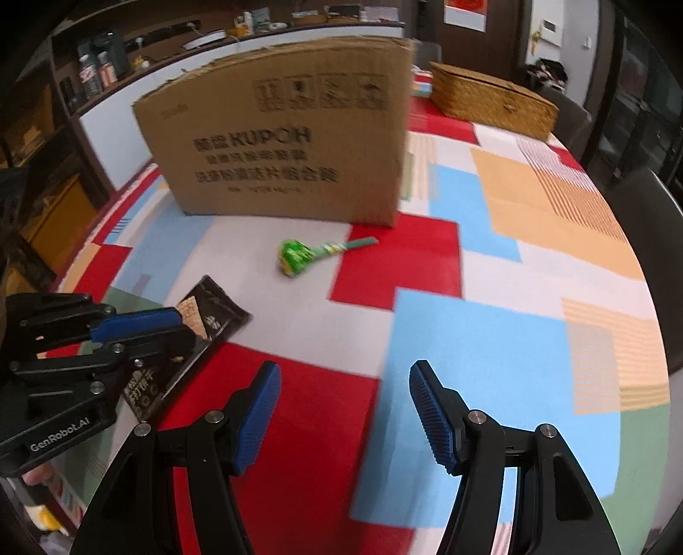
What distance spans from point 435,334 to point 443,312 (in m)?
0.019

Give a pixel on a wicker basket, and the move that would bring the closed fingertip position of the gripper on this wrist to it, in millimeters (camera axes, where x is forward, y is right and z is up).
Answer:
[491,100], offset (199, 266, 391)

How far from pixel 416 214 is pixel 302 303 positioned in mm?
133

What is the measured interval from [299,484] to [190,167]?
259 mm

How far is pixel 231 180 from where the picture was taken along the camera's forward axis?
197mm

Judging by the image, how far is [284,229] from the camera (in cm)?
22.4

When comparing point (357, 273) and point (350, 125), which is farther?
point (357, 273)

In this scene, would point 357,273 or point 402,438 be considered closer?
point 402,438

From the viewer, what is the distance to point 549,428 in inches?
2.40

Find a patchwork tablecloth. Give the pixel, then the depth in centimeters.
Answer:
(491, 341), 16.0 centimeters

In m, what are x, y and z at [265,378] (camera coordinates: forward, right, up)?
(0.101, -0.033, -0.035)

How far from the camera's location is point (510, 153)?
30.9cm

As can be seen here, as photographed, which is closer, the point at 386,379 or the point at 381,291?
the point at 386,379

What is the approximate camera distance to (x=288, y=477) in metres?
0.122

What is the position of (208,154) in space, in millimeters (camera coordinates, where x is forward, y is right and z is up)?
(173, -112, 115)

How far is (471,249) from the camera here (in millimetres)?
204

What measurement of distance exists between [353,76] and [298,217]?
0.137 metres

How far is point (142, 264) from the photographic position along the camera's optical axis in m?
0.219

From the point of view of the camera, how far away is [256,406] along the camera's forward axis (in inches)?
3.37
